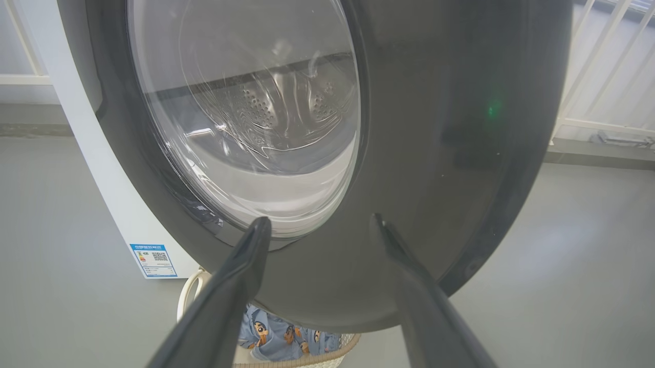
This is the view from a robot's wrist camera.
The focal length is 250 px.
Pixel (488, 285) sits 0.655 metres from the camera.
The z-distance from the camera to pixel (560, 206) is 1.009 metres.
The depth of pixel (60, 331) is 0.461 metres.
